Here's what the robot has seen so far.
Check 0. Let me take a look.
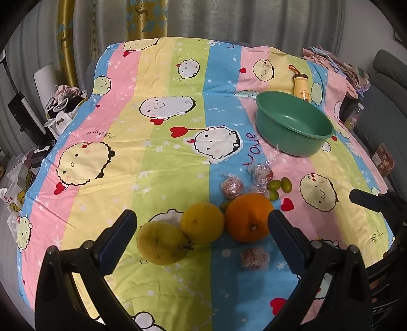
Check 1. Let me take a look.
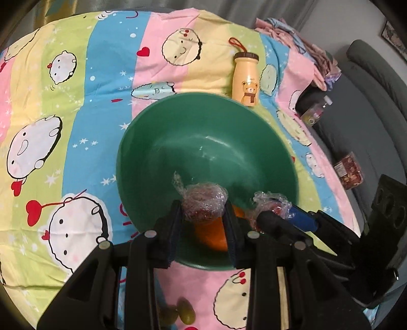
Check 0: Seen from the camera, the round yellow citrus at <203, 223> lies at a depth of 162 mm.
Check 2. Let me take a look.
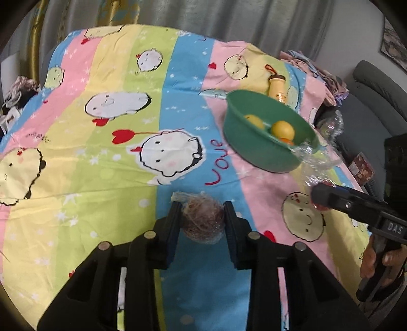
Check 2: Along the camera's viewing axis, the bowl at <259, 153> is 229 mm out.
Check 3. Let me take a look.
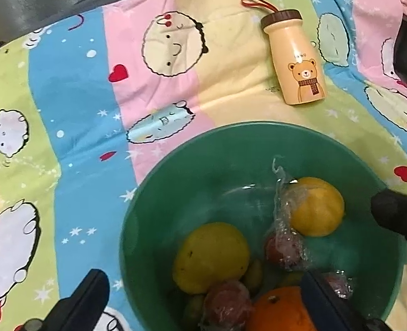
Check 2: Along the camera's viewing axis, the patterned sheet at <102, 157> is 191 mm out.
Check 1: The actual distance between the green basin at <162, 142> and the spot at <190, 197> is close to 125 mm.
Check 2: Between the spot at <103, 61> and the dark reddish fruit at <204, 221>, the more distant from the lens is the spot at <103, 61>.
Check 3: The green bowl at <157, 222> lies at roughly 210 mm from the camera.
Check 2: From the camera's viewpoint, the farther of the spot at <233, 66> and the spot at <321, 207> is the spot at <233, 66>.
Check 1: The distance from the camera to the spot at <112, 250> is 62 mm.
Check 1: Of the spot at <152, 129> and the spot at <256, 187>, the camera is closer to the spot at <152, 129>.
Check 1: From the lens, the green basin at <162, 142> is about 211 mm away.
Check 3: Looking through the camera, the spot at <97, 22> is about 310 mm away.
